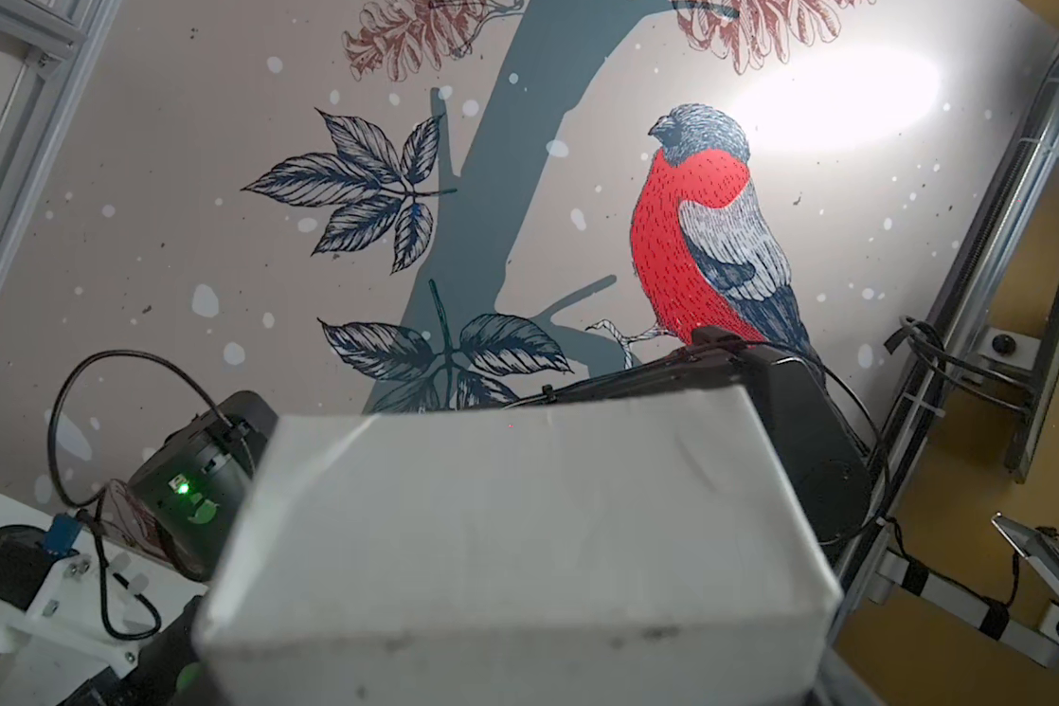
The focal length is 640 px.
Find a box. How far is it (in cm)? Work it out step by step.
Location: (517, 557)
Edge pixels: (202, 621), (831, 621)
Size in the image = 831 - 202 = 629 px
Actual size: about 7.1 cm
Distance from the camera = focal length * actual size / size in the image = 640 * 7.1 / 629 = 7.2 cm
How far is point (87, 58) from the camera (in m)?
0.67
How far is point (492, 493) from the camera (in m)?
0.09
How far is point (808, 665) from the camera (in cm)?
7.5
